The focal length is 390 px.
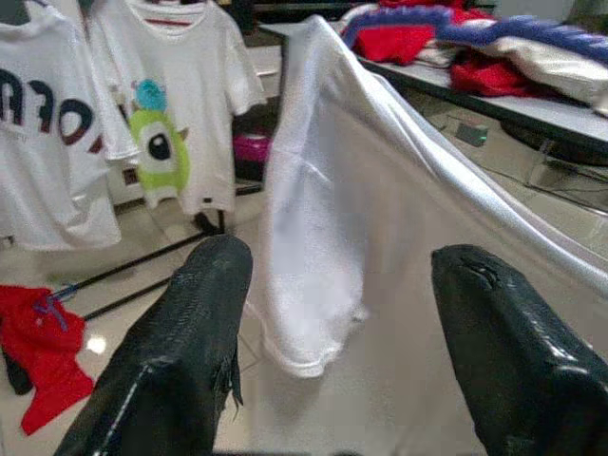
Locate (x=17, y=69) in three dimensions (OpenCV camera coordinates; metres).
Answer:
(-0.521, -0.285, 0.694)

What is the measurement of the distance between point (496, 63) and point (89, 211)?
877 millimetres

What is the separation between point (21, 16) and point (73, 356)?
72.4 cm

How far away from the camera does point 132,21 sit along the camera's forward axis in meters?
0.839

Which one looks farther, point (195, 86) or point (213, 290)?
point (195, 86)

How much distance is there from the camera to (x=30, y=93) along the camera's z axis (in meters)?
0.715

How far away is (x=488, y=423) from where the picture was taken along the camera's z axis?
7.2 centimetres

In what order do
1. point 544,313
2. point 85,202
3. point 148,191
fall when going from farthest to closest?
1. point 148,191
2. point 85,202
3. point 544,313

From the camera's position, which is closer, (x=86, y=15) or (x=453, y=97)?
(x=453, y=97)

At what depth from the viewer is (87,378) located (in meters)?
0.889

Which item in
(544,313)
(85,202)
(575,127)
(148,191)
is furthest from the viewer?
(148,191)

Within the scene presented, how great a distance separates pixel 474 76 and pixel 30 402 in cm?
111.1

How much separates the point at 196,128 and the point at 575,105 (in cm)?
79.9

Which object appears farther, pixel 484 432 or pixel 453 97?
pixel 453 97

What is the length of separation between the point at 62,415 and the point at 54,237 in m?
0.387

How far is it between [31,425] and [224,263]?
3.311ft

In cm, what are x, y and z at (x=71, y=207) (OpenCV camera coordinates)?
(-50.7, -4.4, 82.8)

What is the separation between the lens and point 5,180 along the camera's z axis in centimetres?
80.1

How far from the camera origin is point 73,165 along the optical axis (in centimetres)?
77.6

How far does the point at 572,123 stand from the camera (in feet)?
1.933

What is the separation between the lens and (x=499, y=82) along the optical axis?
66.1cm

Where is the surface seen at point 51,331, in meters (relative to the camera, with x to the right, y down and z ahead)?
(-0.618, 0.250, 0.930)

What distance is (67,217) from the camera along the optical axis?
2.758 ft
